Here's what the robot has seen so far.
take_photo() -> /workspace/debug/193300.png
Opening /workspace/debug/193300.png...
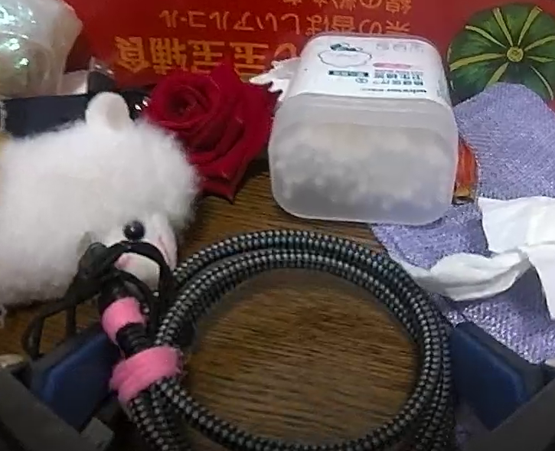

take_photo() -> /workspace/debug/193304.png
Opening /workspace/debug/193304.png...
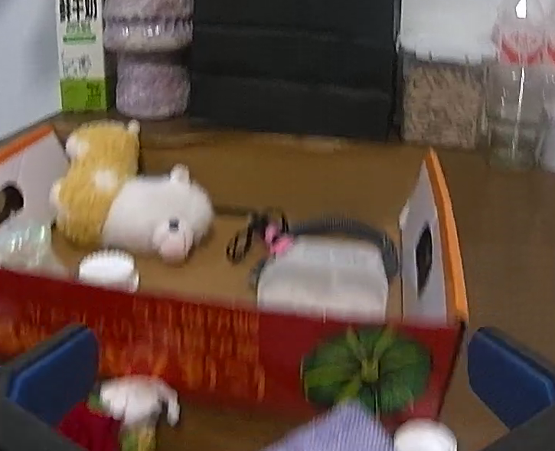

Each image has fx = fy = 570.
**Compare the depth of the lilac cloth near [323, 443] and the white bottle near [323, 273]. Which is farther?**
The white bottle

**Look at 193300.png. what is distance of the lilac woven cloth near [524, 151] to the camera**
About 21.5 centimetres

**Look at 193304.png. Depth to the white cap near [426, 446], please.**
About 24.4 centimetres

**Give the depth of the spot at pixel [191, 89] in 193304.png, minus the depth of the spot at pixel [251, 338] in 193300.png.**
53.8 centimetres

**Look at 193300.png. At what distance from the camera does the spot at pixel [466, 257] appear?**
About 16.3 centimetres

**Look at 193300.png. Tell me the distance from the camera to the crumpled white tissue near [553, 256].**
About 15.4 centimetres

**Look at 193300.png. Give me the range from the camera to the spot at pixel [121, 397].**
About 12.4 centimetres

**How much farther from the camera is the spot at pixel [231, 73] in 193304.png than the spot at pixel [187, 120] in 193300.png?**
48.0 centimetres

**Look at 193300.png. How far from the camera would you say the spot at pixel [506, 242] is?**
About 16.4 centimetres

